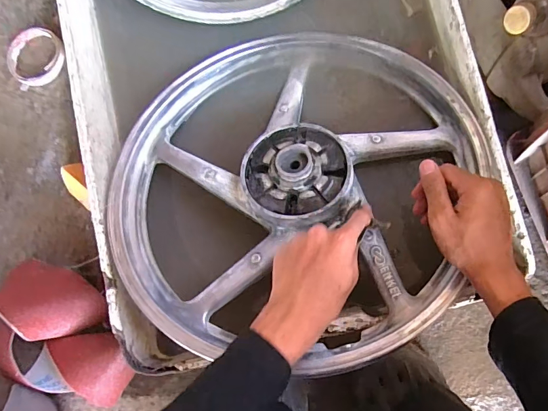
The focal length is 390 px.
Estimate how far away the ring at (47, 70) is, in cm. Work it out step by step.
Edge pixels: (35, 27), (35, 87)
Physical span ~ 9.4 cm
Span in pixels = 87 - 27 = 60 px
Depth = focal length * physical span / span in pixels = 390 * 9.4 / 60 = 61.1 cm
